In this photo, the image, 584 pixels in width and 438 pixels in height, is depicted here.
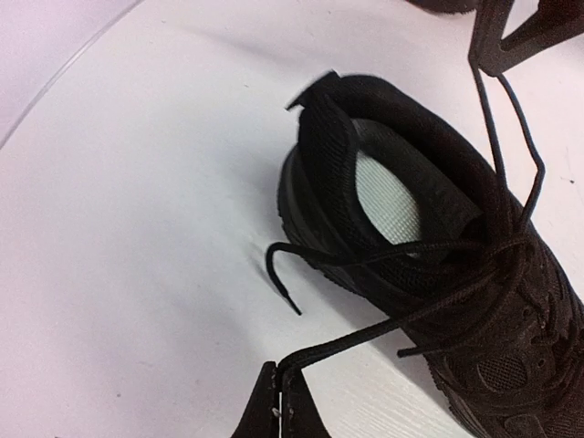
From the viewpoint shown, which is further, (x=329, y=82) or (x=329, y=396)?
(x=329, y=396)

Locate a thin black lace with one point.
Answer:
[370, 333]

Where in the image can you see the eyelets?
[501, 245]

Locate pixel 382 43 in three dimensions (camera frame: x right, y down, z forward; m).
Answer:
(0.093, -0.161, 0.255)

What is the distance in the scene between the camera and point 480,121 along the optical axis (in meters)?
0.214

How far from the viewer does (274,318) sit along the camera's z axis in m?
0.189

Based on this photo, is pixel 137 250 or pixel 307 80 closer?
pixel 137 250

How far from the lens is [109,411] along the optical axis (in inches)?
7.02

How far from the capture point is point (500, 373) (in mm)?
95

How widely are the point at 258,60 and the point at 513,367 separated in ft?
0.962

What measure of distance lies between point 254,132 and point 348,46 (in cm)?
12.7

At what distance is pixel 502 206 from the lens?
0.093 meters

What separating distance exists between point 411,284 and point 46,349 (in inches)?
11.39

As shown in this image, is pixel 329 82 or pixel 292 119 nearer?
pixel 329 82

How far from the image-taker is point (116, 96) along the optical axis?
283 mm

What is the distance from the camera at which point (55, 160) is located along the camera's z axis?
0.271 meters

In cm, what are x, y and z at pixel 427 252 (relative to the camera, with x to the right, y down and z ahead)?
(5.0, 1.4, 10.0)

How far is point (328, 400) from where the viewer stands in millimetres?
167

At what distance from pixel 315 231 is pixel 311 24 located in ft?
0.820
